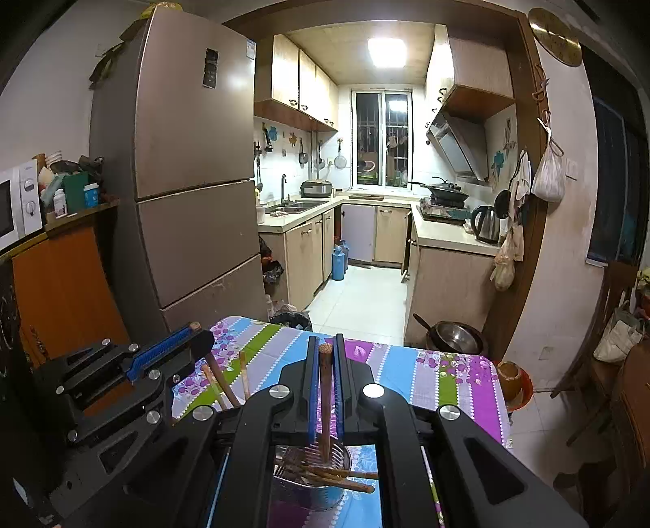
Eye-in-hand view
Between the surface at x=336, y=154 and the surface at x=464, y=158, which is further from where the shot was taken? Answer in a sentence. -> Given the surface at x=464, y=158 and the surface at x=336, y=154, the farther one from the lens is the surface at x=336, y=154.
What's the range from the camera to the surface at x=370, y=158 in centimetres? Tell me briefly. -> The camera depth at the surface at x=370, y=158 is 298.2 cm.
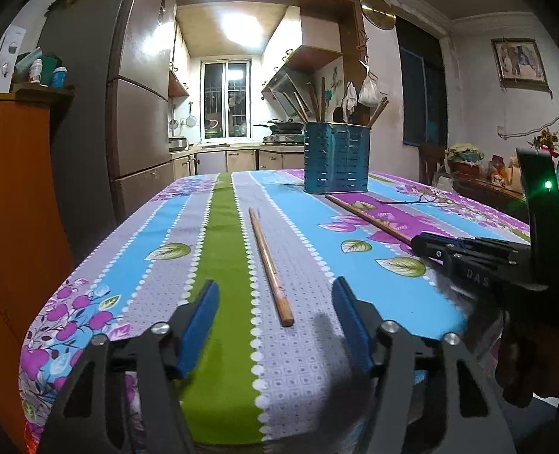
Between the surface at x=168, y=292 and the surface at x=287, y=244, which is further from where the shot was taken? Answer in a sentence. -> Given the surface at x=287, y=244 and the surface at x=168, y=292, the farther one from the lens is the surface at x=287, y=244.
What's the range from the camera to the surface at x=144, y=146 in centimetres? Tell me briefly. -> The camera depth at the surface at x=144, y=146 is 74.7 cm.
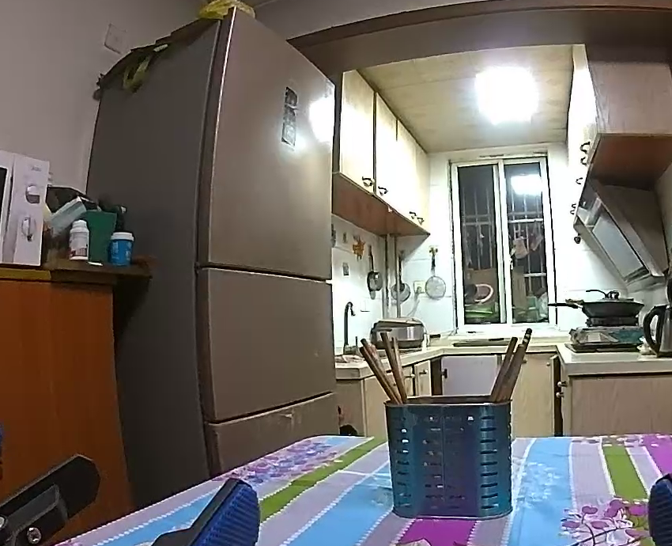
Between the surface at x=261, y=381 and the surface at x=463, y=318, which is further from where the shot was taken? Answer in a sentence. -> Given the surface at x=463, y=318 and the surface at x=261, y=381, the farther one from the lens is the surface at x=463, y=318.
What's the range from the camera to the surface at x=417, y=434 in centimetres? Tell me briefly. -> The camera depth at the surface at x=417, y=434 is 53.1 cm.
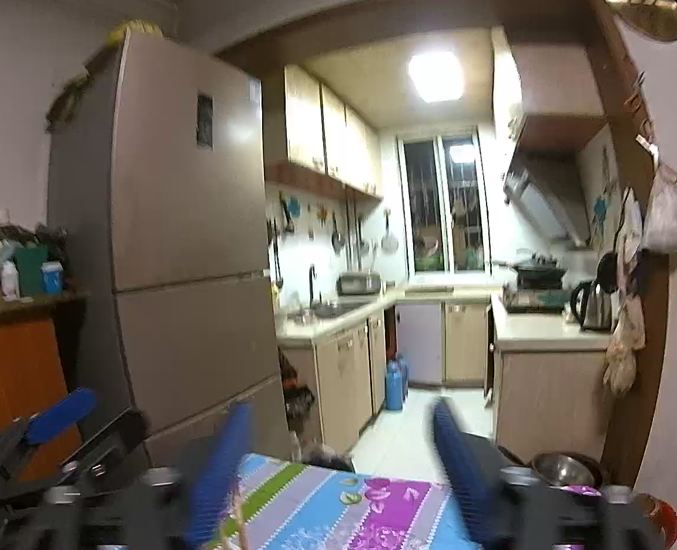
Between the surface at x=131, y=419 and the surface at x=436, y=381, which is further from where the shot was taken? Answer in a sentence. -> Given the surface at x=436, y=381 and the surface at x=131, y=419, the farther one from the lens is the surface at x=436, y=381.
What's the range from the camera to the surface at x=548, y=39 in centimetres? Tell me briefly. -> The camera depth at the surface at x=548, y=39 is 108.0 cm.
